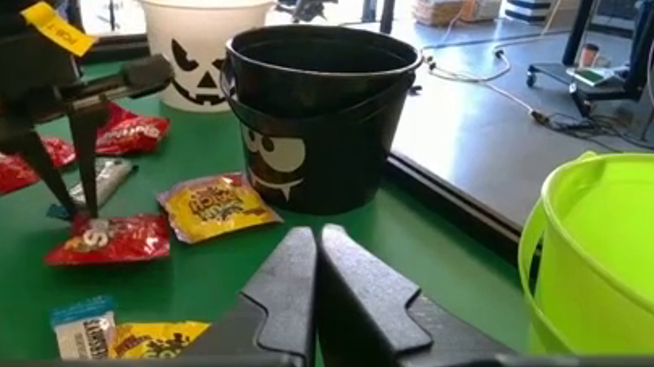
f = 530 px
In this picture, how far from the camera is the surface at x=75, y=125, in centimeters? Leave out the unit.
33.9
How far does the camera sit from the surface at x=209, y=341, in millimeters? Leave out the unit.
61
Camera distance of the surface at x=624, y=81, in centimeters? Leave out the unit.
328.9
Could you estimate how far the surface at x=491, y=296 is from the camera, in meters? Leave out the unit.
0.345
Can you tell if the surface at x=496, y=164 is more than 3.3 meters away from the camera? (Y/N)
N
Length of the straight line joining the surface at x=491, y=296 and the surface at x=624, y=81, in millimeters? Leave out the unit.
3441
